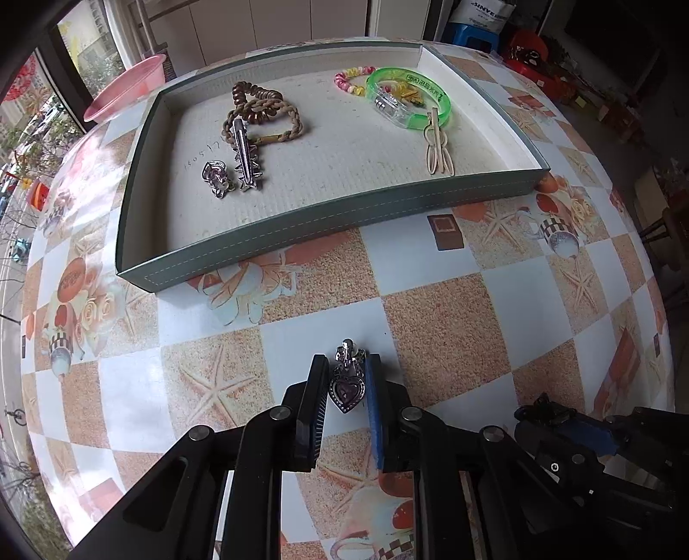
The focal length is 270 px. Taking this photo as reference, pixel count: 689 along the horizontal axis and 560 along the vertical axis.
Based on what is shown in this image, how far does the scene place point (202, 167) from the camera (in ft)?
0.525

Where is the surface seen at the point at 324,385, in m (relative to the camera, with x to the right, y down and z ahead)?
(-0.009, 0.037, 0.105)

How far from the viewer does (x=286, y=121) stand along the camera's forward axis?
17.5 cm

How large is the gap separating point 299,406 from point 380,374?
0.036 m

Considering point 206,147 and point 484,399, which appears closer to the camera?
point 484,399

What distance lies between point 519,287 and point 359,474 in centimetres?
14.8

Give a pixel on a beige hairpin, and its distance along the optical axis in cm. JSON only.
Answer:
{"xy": [437, 147], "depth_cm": 16.5}

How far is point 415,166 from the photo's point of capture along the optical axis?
0.548ft

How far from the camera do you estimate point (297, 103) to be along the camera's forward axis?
0.602ft

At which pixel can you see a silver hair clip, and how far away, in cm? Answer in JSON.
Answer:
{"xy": [246, 160], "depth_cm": 15.3}

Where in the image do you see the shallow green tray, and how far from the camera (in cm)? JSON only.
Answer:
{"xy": [302, 233], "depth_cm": 13.7}

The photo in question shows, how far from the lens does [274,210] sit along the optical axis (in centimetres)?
15.2

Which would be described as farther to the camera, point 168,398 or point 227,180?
point 227,180

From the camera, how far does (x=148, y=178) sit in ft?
0.475

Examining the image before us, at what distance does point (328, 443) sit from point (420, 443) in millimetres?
67

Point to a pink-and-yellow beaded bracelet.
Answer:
(351, 82)

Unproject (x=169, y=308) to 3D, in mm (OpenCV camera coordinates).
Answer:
(-108, 8, 135)

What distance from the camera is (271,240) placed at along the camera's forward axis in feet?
0.436

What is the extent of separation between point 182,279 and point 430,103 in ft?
0.830

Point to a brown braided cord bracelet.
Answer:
[263, 116]

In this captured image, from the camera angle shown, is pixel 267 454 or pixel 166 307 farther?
pixel 166 307

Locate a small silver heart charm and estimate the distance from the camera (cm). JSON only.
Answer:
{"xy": [215, 177], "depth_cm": 15.0}

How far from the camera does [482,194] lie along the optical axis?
154 mm
